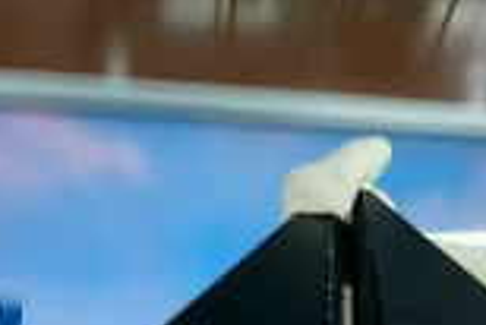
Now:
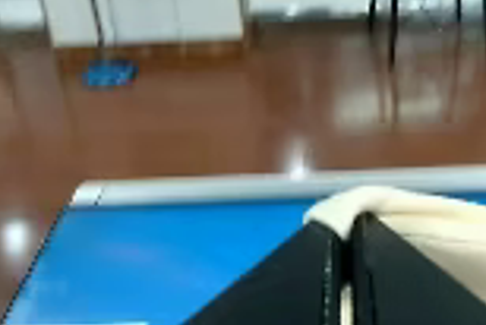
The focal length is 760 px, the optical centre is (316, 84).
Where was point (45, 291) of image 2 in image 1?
out of view
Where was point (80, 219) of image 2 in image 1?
out of view
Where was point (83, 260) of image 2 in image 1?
out of view
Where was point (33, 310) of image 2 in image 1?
out of view
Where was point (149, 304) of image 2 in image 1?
out of view
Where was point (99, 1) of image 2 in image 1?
out of view
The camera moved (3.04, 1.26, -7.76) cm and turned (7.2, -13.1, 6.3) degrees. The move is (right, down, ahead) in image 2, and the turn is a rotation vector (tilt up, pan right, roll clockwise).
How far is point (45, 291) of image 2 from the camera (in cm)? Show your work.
Match in image 1: out of view, so can't triangulate
Depth by eye ≈ 110.4 cm
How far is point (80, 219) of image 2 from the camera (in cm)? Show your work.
Match in image 1: out of view, so can't triangulate
Depth by eye ≈ 125.6 cm
